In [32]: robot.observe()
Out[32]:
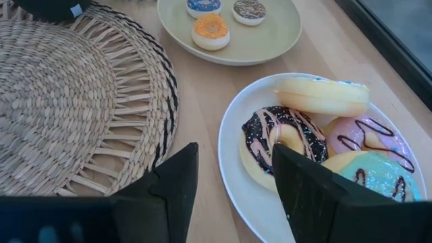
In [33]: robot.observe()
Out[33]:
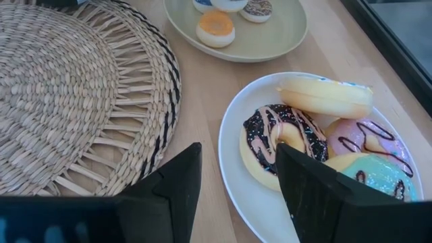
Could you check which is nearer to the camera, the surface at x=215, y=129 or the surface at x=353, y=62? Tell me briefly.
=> The surface at x=215, y=129 is in front.
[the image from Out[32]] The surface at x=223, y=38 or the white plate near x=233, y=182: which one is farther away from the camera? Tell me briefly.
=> Probably the surface at x=223, y=38.
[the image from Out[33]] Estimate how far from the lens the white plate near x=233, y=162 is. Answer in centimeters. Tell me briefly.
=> Maybe 19.9 cm.
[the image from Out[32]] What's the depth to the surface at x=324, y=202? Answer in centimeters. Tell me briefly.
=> Its depth is about 6.5 cm.
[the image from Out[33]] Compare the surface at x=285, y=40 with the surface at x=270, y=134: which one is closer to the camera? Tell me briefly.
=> the surface at x=270, y=134
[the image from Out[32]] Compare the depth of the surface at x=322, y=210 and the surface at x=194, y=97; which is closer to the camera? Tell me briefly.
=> Going with the surface at x=322, y=210.
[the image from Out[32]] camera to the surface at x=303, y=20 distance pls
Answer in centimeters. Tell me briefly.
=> Its depth is about 34.5 cm.
